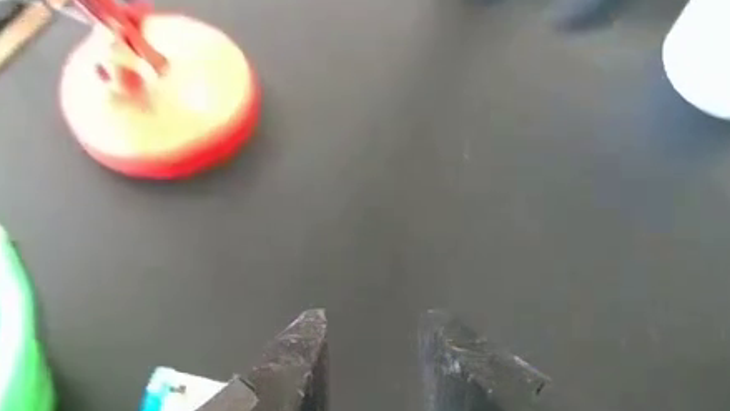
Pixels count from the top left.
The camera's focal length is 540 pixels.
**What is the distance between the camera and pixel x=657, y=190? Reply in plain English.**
Pixel x=657, y=190 appears at a camera distance of 46.9 cm.

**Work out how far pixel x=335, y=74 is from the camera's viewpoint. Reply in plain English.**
The distance from the camera to pixel x=335, y=74 is 48.8 cm.

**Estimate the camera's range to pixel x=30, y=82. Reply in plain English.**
The z-distance from the camera to pixel x=30, y=82 is 43.6 cm.

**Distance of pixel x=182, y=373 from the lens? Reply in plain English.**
The distance from the camera to pixel x=182, y=373 comes out to 32.7 cm.

